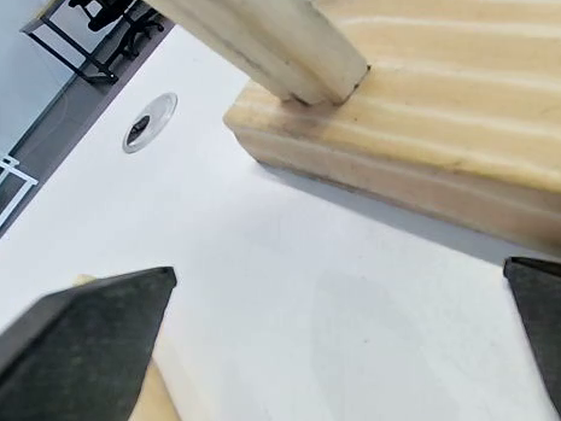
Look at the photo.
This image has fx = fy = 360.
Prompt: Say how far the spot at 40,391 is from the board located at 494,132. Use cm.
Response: 10.5

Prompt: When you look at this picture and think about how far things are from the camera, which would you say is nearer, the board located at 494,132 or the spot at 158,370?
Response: board located at 494,132

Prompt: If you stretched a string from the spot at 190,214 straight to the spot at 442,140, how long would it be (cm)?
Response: 15.0

